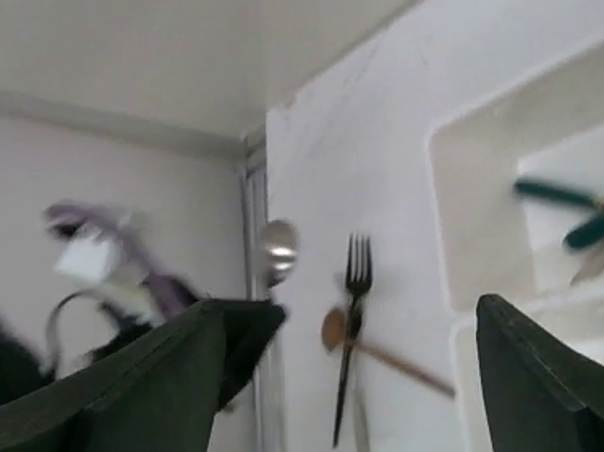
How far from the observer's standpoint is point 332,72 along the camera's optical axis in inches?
28.55

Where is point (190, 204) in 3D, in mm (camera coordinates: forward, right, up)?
(911, -152, 29)

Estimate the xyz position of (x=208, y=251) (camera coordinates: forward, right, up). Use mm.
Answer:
(907, -127, -36)

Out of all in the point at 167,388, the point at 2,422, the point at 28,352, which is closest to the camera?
the point at 2,422

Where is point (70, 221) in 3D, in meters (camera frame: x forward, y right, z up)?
(0.386, -0.133, 0.003)

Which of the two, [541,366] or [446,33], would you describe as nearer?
[541,366]

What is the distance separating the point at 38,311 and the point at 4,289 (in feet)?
0.143

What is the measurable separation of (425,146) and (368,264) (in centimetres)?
20.7

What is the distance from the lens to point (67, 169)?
0.823 metres

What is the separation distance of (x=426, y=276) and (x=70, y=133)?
0.512m

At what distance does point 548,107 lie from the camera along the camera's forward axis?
41.0cm

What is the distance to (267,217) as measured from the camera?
0.825 m

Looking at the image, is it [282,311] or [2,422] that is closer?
[2,422]

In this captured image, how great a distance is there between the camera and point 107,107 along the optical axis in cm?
81.5

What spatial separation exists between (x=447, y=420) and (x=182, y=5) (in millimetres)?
448

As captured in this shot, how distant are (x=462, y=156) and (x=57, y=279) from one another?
1.724ft

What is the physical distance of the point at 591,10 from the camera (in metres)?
0.450

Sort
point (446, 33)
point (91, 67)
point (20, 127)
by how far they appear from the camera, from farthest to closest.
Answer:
point (20, 127), point (91, 67), point (446, 33)

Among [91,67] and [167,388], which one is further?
[91,67]

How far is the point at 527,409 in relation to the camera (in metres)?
0.097

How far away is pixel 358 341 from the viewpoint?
0.631m

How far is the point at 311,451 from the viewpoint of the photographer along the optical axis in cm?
67.6

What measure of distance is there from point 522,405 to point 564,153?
1.287 feet
